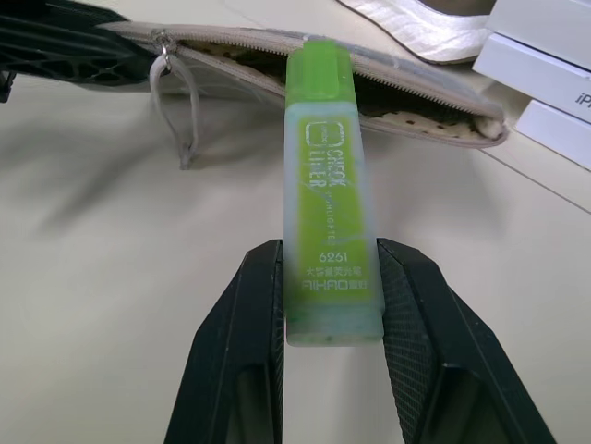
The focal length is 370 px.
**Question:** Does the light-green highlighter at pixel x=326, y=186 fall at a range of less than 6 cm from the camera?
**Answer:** No.

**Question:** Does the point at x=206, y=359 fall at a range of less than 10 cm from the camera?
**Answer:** Yes.

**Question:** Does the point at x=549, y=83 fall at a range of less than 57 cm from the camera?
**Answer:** Yes.

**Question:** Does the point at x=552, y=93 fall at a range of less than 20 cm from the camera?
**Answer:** No.

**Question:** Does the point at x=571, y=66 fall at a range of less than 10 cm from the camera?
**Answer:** No.

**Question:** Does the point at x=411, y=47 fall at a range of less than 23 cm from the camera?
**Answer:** No.

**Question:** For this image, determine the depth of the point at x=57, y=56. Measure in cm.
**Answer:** 14.6

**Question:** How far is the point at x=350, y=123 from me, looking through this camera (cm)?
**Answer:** 11.1

